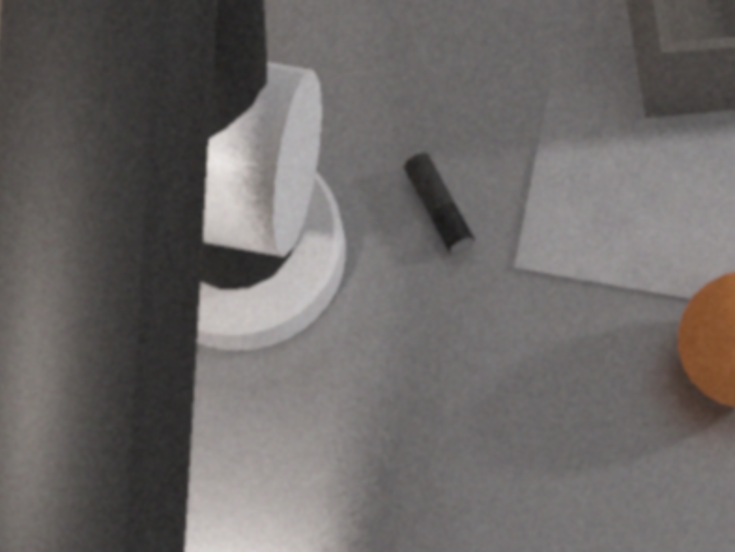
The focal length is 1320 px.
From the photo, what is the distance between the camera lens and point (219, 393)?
0.798m

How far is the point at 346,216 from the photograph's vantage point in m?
0.837

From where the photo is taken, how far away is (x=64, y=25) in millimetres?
447

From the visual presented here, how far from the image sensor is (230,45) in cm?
61.8

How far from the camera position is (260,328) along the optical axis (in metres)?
0.777

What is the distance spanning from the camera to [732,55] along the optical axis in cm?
78.2

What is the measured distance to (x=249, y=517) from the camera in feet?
2.517
